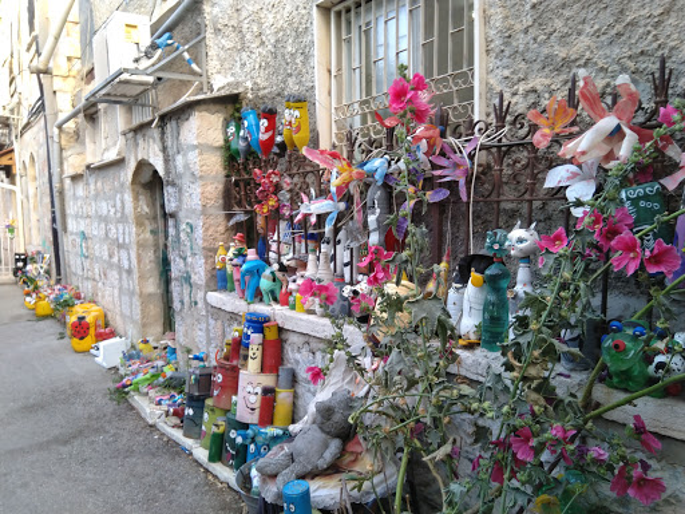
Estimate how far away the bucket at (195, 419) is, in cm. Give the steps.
Opposite edges: (196, 395), (190, 438)
Real span ≈ 32.0 cm
Span in the image = √((196 − 190)² + (438 − 395)²) = 43 px
Focal length ≈ 530 px
Depth = focal length × real span ÷ span in the image = 530 × 32.0 ÷ 43 = 394.4 cm
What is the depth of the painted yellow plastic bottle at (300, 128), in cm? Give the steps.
Opposite edges: (297, 100), (301, 151)
Real span ≈ 34.6 cm
Span in the image = √((301 − 297)² + (151 − 100)²) = 51 px
Depth = focal length × real span ÷ span in the image = 530 × 34.6 ÷ 51 = 359.6 cm
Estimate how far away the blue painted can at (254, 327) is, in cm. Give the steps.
Opposite edges: (247, 312), (247, 347)
Real span ≈ 23.2 cm
Span in the image = 347 − 312 = 35 px
Depth = focal length × real span ÷ span in the image = 530 × 23.2 ÷ 35 = 351.3 cm
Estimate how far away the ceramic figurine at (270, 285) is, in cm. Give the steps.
Opposite edges: (270, 266), (270, 304)
Real span ≈ 26.2 cm
Span in the image = 304 − 266 = 38 px
Depth = focal length × real span ÷ span in the image = 530 × 26.2 ÷ 38 = 365.4 cm
